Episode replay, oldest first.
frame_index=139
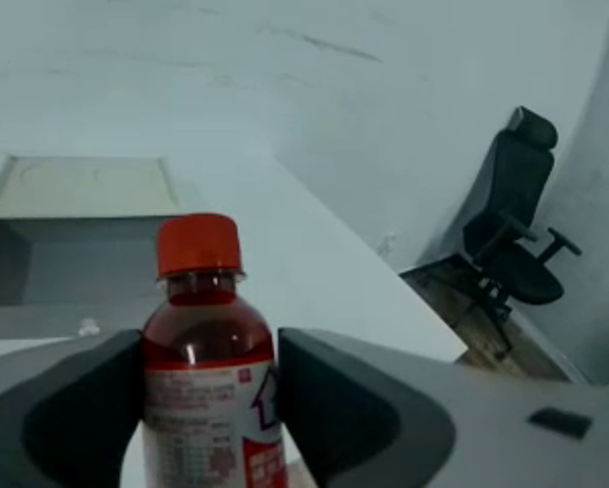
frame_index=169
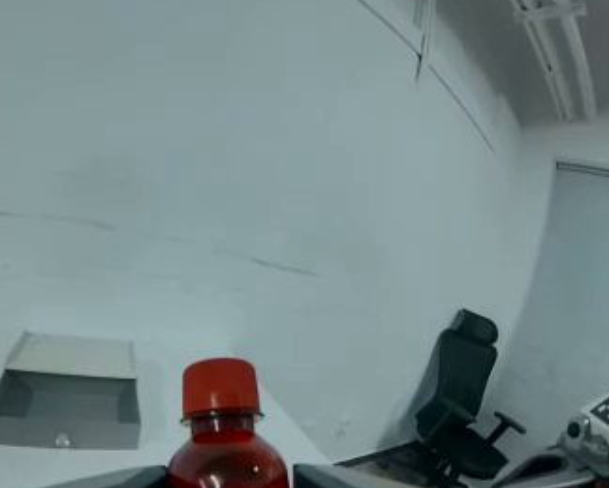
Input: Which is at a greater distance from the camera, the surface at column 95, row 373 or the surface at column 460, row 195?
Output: The surface at column 460, row 195.
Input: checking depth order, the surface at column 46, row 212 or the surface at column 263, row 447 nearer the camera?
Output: The surface at column 263, row 447.
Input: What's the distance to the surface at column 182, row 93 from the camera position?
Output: 65.8 centimeters.
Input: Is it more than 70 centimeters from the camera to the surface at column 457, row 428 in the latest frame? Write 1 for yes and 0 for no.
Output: 1
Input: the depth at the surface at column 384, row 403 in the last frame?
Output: 140.8 centimeters.
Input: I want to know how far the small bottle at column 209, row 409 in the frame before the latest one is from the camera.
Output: 7.8 centimeters.
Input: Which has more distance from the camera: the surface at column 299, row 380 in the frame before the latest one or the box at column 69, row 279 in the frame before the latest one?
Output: The box at column 69, row 279 in the frame before the latest one.
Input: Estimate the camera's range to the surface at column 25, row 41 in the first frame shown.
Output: 27.3 centimeters.
